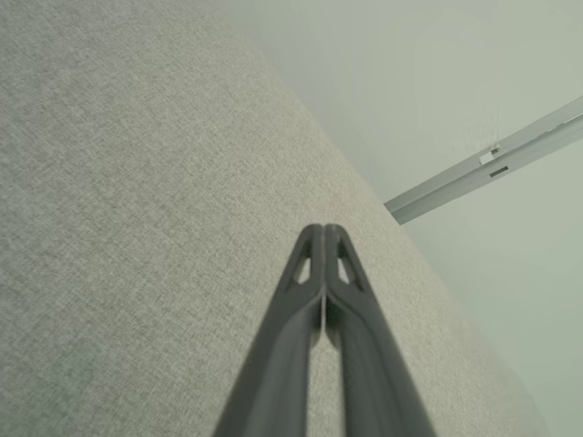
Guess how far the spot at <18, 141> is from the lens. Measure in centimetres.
15.9 centimetres or so.
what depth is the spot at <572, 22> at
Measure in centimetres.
Depth: 54.2 centimetres.
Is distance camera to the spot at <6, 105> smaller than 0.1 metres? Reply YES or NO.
NO.
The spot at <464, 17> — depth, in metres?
The depth is 0.579 metres.
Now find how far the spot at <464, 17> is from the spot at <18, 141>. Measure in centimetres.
Straight line: 64.7 centimetres.
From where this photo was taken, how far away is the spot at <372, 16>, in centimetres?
The camera is 61.4 centimetres from the spot at <372, 16>.
